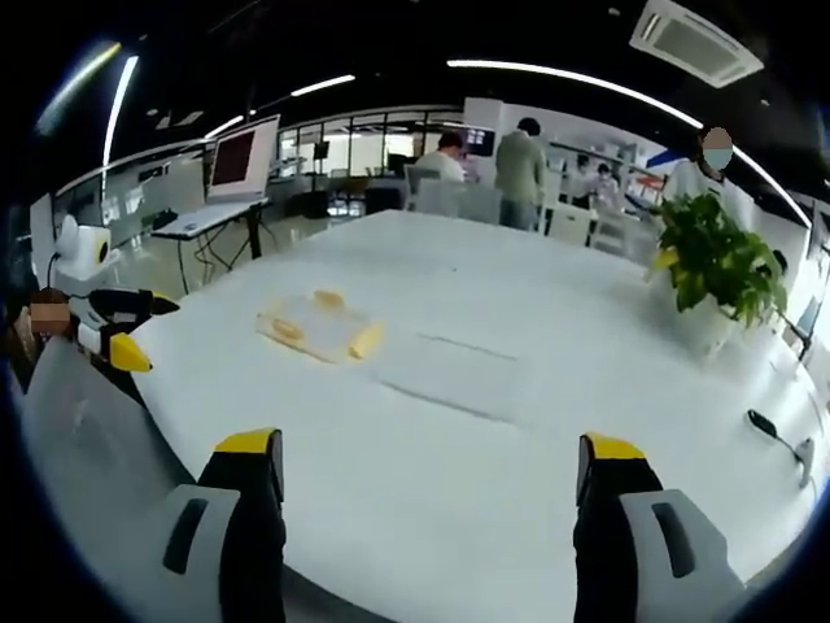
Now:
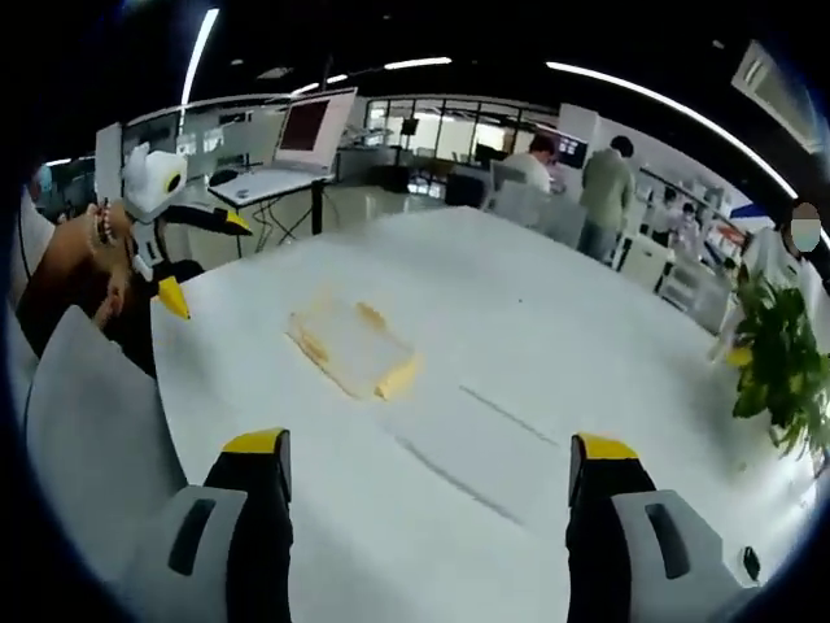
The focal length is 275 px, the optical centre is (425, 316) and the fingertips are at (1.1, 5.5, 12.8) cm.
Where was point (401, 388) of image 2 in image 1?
[372, 347]
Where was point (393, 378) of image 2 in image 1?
[361, 340]
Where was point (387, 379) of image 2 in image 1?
[356, 342]
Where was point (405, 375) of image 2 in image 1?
[371, 336]
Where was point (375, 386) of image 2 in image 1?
[349, 348]
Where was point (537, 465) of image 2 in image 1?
[505, 376]
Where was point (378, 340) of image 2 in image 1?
[339, 318]
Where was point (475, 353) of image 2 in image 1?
[427, 311]
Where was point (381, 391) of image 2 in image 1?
[356, 351]
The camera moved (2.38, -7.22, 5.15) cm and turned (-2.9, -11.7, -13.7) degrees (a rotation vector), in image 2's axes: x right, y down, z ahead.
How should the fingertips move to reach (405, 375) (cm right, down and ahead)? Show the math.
Same point in image 1: (371, 336)
Lens distortion: small
Without the rotation = (371, 336) rotated by (2.9, 11.7, 13.7) degrees = (426, 315)
Parallax in y = 315 − 375 = -60 px
Pixels from centre = 315 − 316 = -1 px
Depth = (focal length × move down − pixels from centre × move ahead) / parallax = (275 × (-7.22) − (-1) × 5.15) / (-60) = (-1985.5 − (-5.15)) / (-60) = -1980.35 / (-60) = 33.0 cm
Right of the camera ≈ -2.5 cm
Down from the camera ≈ 7.3 cm
From the fingertips = (right, down, depth) − fingertips = (-2.5, 7.3, 33.0) − (1.1, 5.5, 12.8) = (-3.6, 1.8, 20.2) cm
Between the fingers? no
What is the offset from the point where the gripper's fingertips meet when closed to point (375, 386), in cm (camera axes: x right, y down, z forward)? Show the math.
Same point in image 1: (349, 348)
Lens distortion: small
Without the rotation = (349, 348) rotated by (2.9, 11.7, 13.7) degrees = (403, 322)
Parallax in y = 322 − 386 = -64 px
Pixels from centre = 322 − 316 = 6 px
Depth = (focal length × move down − pixels from centre × move ahead) / parallax = (275 × (-7.22) − 6 × 5.15) / (-64) = (-1985.5 − 30.9) / (-64) = -2016.4 / (-64) = 31.5 cm
Right of the camera ≈ -6.0 cm
Down from the camera ≈ 8.3 cm
From the fingertips = (right, down, depth) − fingertips = (-6.0, 8.3, 31.5) − (1.1, 5.5, 12.8) = (-7.1, 2.8, 18.7) cm
Between the fingers? no
